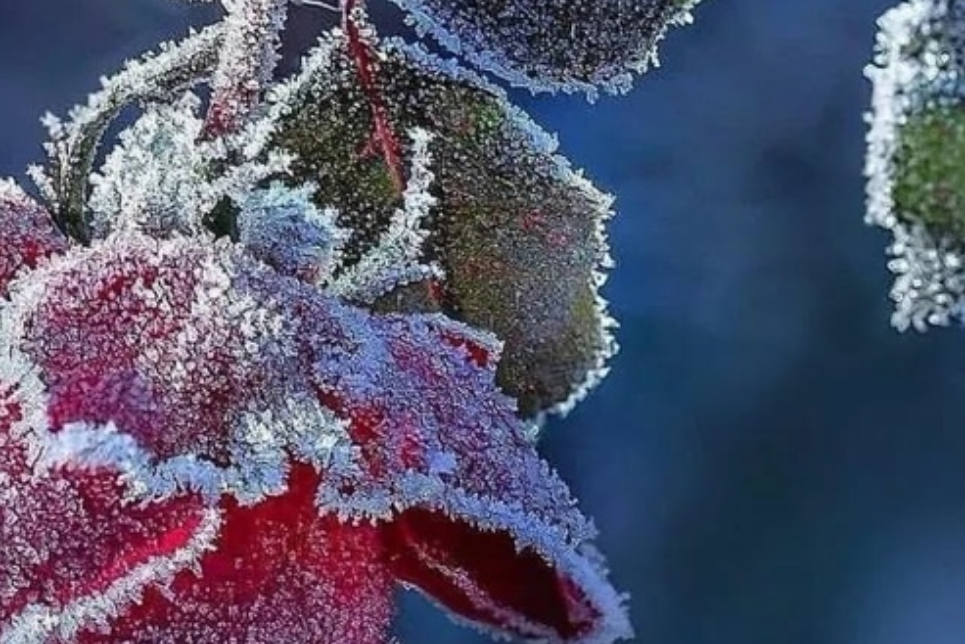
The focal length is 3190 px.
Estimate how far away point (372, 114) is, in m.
0.228
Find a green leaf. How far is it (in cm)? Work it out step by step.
Location: (478, 208)
Endpoints: (318, 51), (605, 367)
Size in pixels = √((605 − 318)² + (367 − 51)²) = 427 px
True size ≈ 3.0 cm
Distance from the camera = focal length × true size / size in pixels = 3190 × 3.0 / 427 = 22.4 cm
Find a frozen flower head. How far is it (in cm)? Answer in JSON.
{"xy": [151, 484], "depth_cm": 19.2}
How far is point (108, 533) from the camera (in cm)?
19.7
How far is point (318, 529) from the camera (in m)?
0.206
